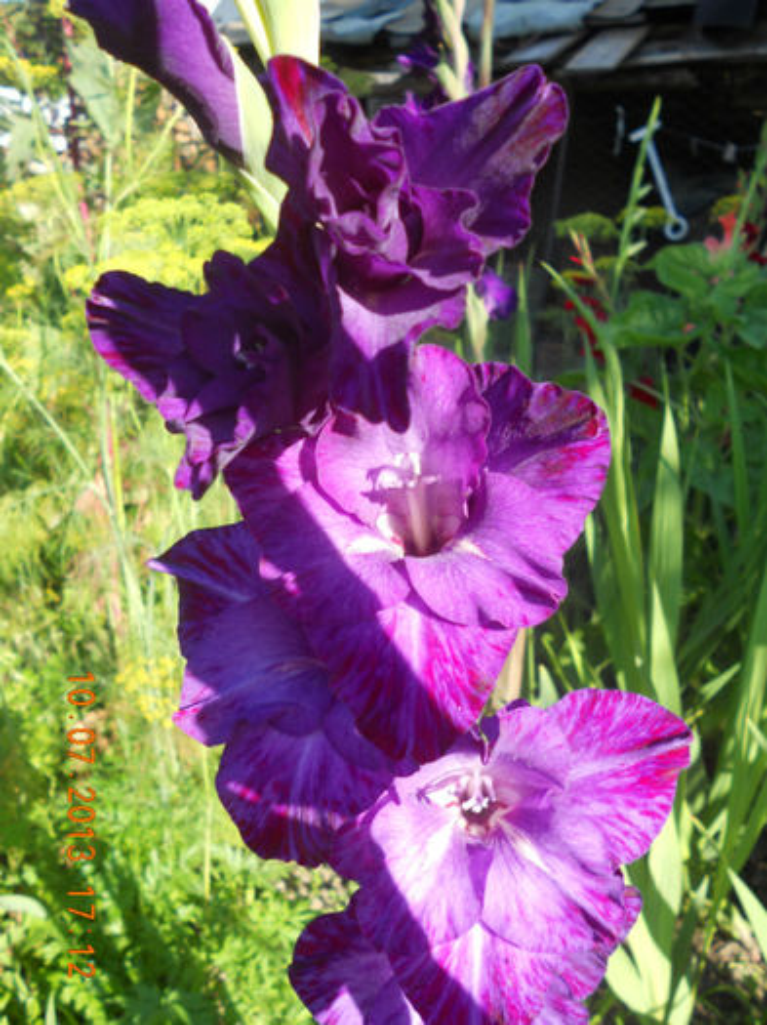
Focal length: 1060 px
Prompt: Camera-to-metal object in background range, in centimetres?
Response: 159

